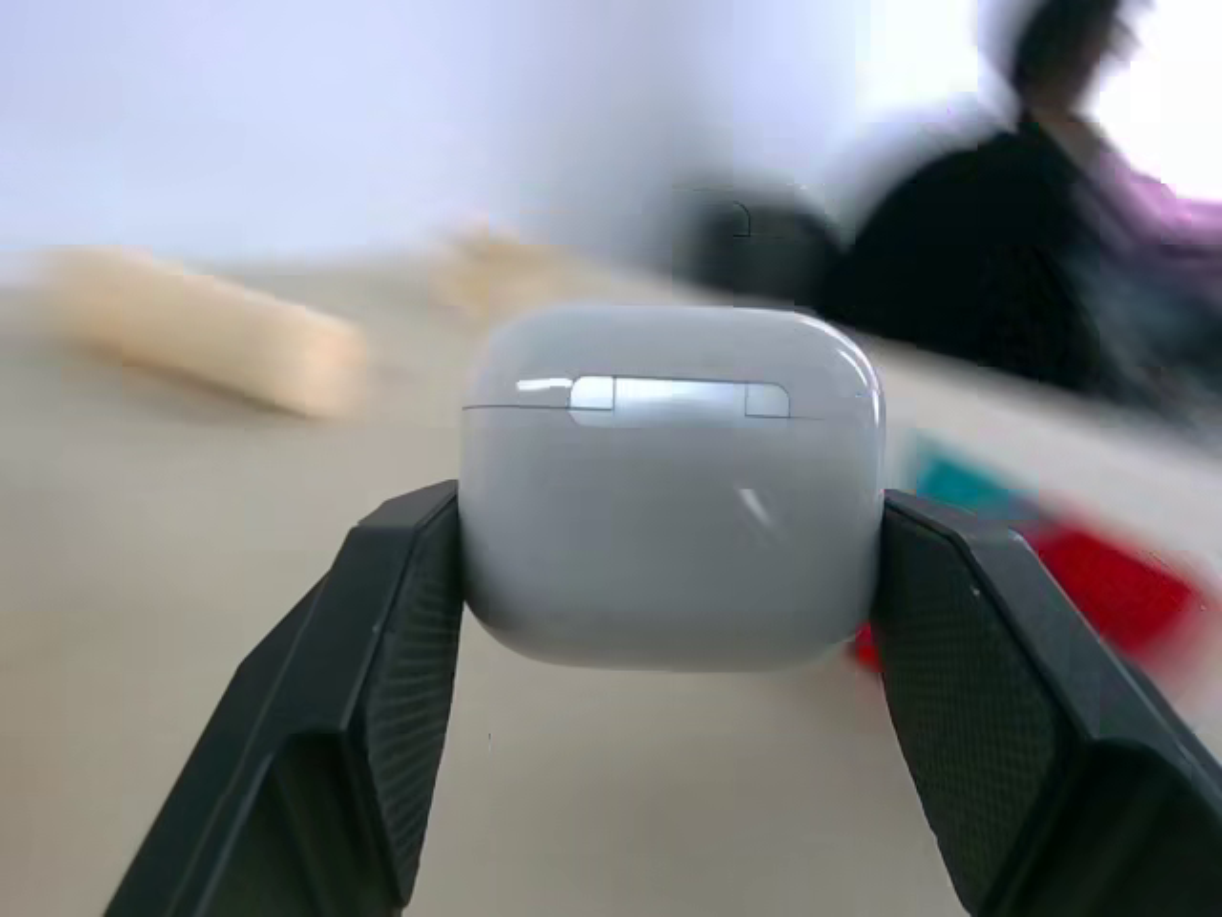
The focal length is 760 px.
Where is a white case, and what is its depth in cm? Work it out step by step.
Pixel: (674, 488)
Endpoints: (459, 477), (880, 497)
Apparent size = √((880 - 459)² + (497 - 477)²) = 421 px
Actual size ≈ 5.0 cm
Depth = focal length × actual size / apparent size = 760 × 5.0 / 421 = 9.0 cm
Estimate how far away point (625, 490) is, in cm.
8.8
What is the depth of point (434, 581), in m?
0.083
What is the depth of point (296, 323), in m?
0.441
